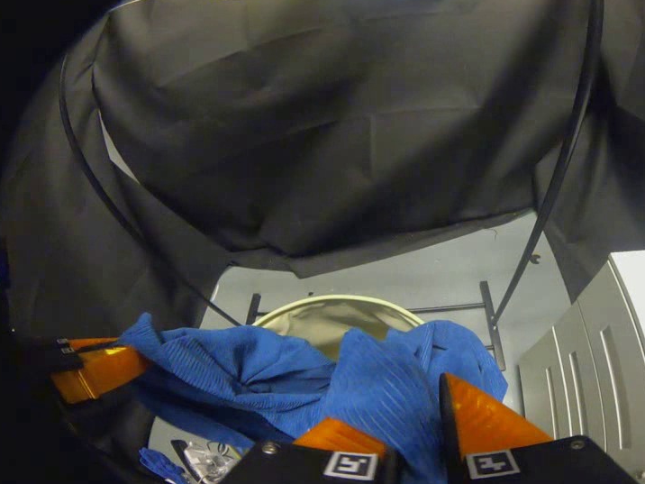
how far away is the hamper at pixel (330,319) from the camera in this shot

around 56.0 cm

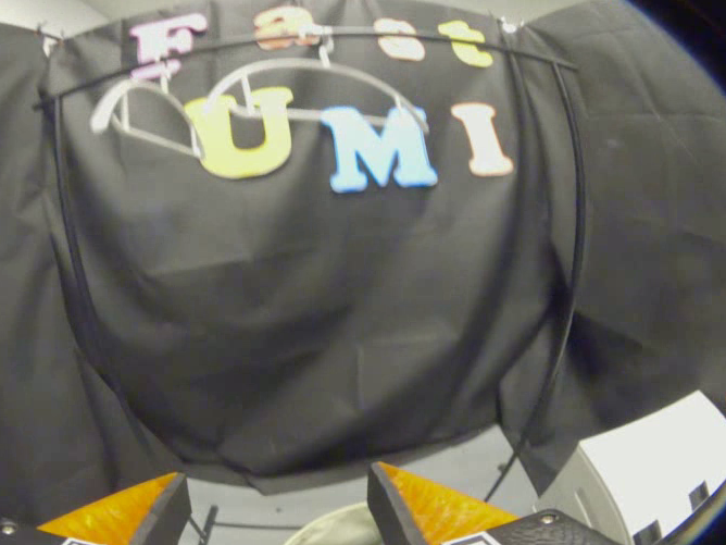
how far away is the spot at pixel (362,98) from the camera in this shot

around 99.7 cm

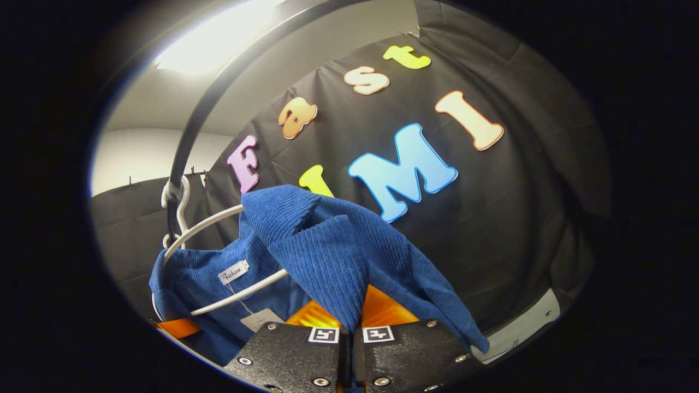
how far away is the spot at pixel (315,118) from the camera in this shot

around 69.3 cm

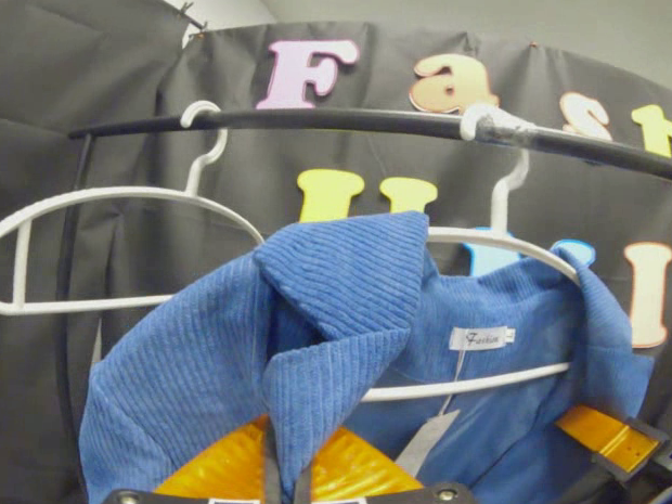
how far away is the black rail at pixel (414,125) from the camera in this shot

around 22.5 cm

